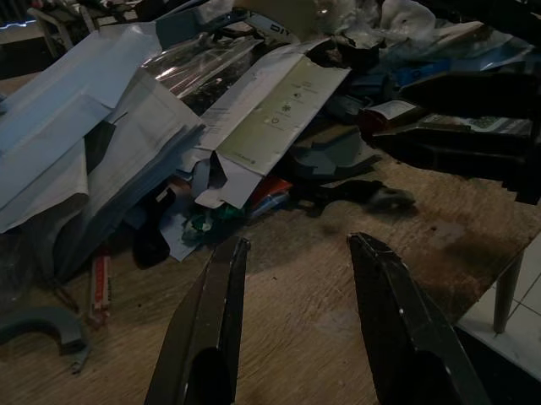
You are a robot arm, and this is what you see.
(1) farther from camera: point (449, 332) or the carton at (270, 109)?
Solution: the carton at (270, 109)
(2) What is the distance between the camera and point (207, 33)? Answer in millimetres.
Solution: 336mm
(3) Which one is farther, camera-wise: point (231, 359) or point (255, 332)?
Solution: point (255, 332)
